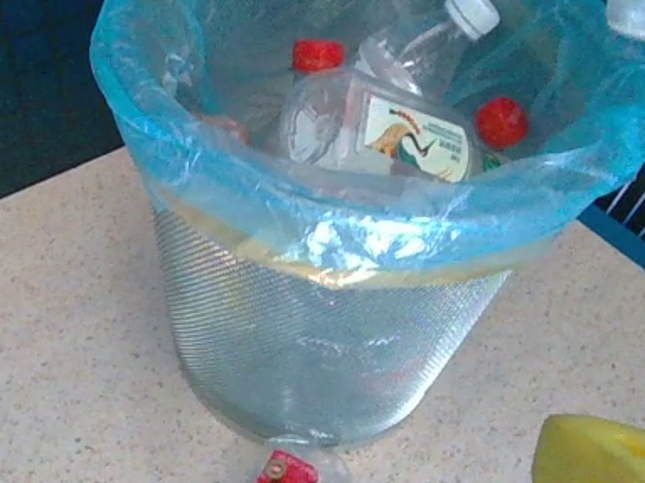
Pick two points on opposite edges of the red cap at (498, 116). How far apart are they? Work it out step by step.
Real size ≈ 3.0 cm
Opposite edges: (491, 101), (513, 145)
Size in the image = √((513 - 491)² + (145 - 101)²) = 49 px
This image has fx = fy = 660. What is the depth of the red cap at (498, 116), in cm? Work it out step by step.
Distance = focal length × real size / size in the image = 660 × 3.0 / 49 = 40.4 cm
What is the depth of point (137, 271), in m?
0.576
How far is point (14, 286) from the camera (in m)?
0.558
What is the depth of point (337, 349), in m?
0.351
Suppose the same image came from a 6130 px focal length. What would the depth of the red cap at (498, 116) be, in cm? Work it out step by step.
Distance = focal length × real size / size in the image = 6130 × 3.0 / 49 = 375.3 cm
